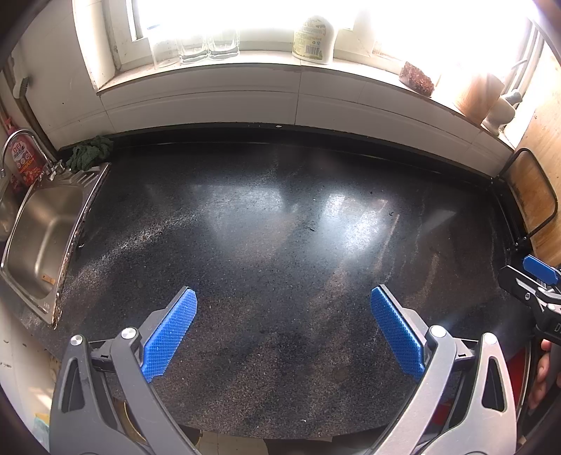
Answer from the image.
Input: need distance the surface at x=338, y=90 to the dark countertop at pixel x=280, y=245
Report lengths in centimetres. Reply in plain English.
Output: About 28.9cm apart.
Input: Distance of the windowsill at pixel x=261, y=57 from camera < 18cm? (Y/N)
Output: N
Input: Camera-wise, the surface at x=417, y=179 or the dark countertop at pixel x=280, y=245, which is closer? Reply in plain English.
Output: It's the dark countertop at pixel x=280, y=245.
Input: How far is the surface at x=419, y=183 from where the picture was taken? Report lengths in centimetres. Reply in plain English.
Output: Around 40.7cm.
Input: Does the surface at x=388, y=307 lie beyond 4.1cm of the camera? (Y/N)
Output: Y
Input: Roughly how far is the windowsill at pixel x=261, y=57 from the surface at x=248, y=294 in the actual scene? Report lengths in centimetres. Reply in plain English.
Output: 39.0cm
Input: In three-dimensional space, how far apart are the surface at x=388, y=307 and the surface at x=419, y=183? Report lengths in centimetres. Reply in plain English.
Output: roughly 43.5cm
